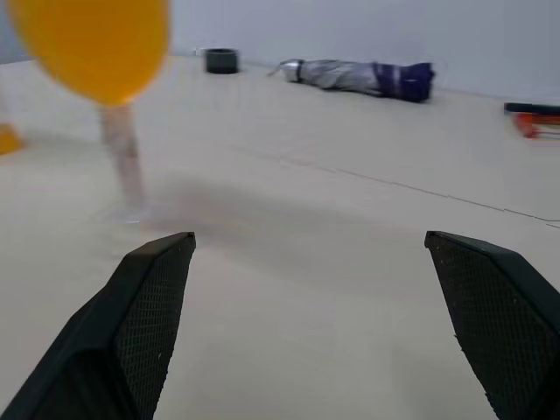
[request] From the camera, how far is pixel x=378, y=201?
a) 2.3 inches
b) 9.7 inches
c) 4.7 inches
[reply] b)
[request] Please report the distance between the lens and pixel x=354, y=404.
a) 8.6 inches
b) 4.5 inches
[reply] b)
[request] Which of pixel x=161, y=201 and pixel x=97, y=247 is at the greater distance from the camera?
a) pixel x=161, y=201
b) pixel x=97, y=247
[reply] a)
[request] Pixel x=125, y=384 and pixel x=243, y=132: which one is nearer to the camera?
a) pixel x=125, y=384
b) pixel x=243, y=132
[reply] a)
